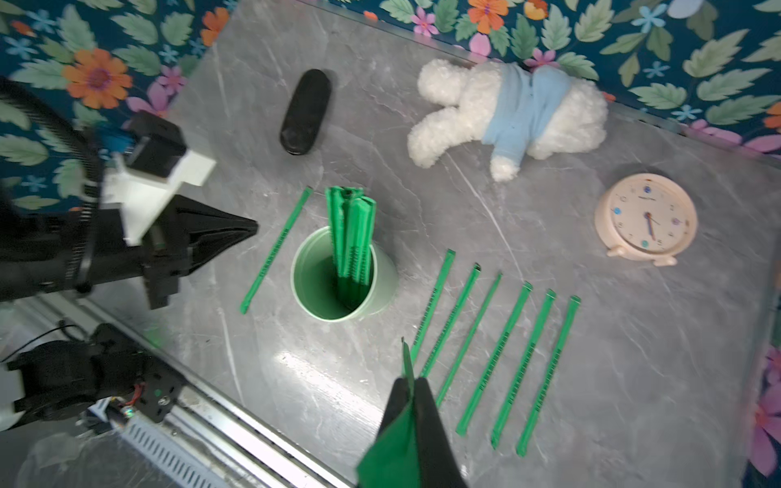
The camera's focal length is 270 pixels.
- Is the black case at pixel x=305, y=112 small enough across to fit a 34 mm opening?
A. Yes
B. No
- B.
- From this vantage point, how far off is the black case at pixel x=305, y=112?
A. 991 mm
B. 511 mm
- B.
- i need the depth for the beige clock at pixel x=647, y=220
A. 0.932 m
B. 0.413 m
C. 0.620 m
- B.
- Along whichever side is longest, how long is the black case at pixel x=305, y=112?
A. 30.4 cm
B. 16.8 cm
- B.
